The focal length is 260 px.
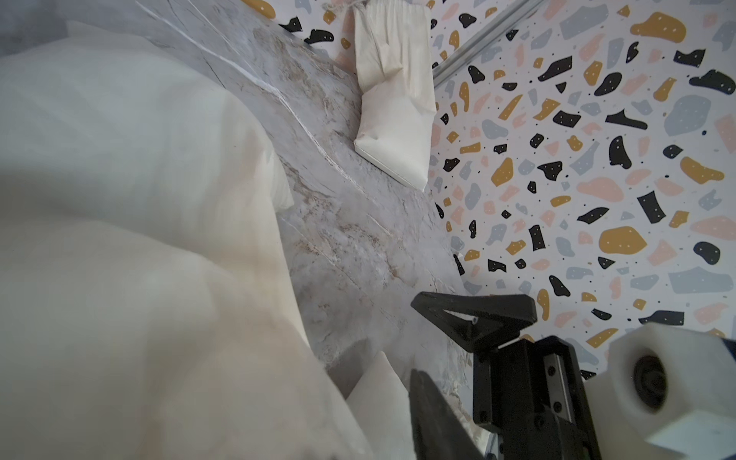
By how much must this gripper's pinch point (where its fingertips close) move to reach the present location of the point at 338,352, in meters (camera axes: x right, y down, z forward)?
(-0.028, 0.067, 0.190)

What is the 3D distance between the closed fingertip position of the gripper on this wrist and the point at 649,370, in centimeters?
12.0

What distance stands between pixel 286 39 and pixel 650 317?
2.610ft

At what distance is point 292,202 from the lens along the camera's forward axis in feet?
0.964

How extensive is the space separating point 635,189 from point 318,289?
0.616m

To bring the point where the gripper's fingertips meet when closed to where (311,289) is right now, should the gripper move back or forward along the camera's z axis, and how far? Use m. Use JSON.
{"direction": "forward", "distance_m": 0.187}

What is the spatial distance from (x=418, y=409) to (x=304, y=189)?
0.278 m

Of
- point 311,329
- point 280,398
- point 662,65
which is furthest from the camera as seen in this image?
point 662,65

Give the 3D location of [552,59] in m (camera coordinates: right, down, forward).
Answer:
(0.396, -0.351, 0.538)

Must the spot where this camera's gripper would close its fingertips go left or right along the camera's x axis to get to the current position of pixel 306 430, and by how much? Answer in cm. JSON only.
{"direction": "left", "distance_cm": 1.9}

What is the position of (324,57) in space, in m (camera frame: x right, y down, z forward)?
(-0.069, -0.300, 0.454)

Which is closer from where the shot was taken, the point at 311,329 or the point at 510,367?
the point at 510,367

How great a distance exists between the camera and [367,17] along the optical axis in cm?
42.3

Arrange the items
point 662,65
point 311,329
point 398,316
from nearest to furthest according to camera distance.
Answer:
point 311,329, point 398,316, point 662,65

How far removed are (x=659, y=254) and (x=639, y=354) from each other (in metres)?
0.567

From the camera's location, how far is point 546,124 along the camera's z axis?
556mm

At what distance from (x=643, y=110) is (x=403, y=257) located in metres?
0.509

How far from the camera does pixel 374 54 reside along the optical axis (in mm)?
457

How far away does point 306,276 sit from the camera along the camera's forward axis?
0.284 m

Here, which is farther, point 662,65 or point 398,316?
point 662,65

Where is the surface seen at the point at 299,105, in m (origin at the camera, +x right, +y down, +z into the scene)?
(-0.090, -0.175, 0.361)

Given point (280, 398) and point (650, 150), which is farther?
point (650, 150)

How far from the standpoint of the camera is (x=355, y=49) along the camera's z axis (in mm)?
460

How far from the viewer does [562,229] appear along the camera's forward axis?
0.557m

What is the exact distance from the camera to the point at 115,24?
0.215m

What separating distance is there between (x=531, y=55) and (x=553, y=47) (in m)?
0.039

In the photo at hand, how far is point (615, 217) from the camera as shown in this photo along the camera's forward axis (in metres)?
0.508
